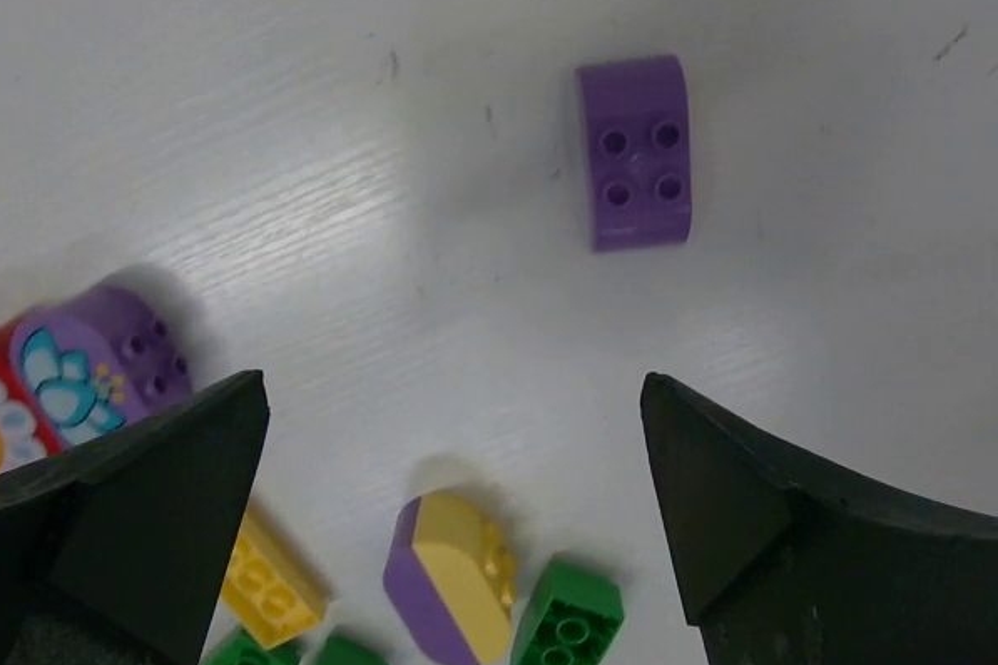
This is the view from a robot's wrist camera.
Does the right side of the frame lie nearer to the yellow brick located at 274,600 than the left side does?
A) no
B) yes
A) no
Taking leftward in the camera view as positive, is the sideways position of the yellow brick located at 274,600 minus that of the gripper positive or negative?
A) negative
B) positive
B) positive
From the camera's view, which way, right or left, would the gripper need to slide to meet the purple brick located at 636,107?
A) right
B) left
A) right
